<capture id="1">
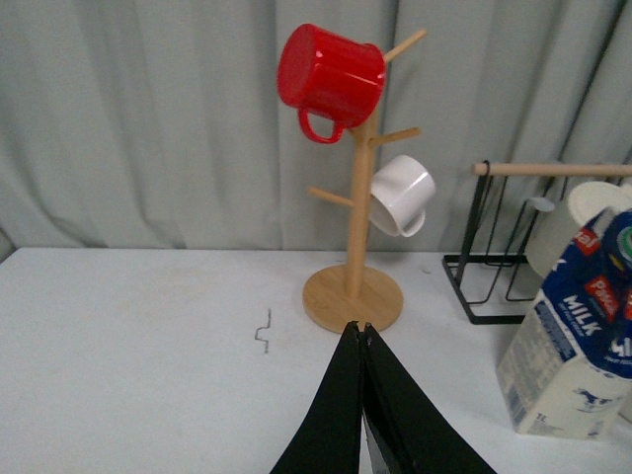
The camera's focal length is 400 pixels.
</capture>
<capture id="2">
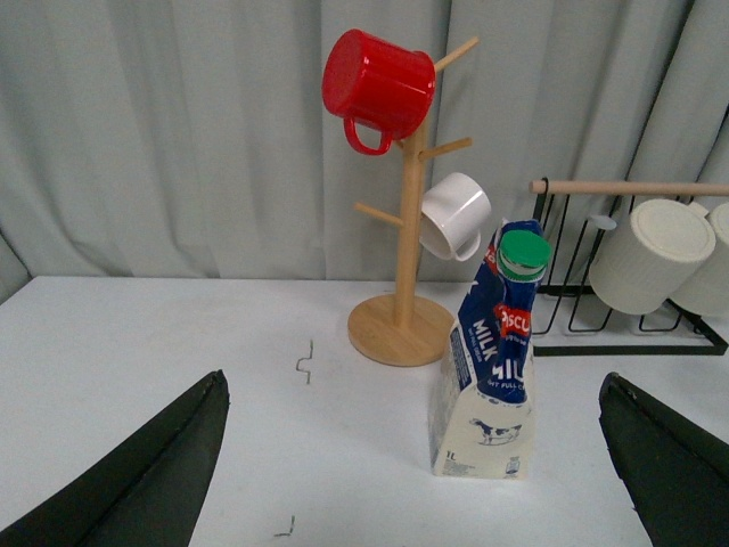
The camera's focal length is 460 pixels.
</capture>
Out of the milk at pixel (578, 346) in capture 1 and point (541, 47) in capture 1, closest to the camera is the milk at pixel (578, 346) in capture 1.
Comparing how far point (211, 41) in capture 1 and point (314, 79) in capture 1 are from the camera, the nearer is point (314, 79) in capture 1.
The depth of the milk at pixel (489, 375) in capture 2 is 12 inches.
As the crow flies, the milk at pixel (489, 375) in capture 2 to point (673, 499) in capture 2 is 9 inches.
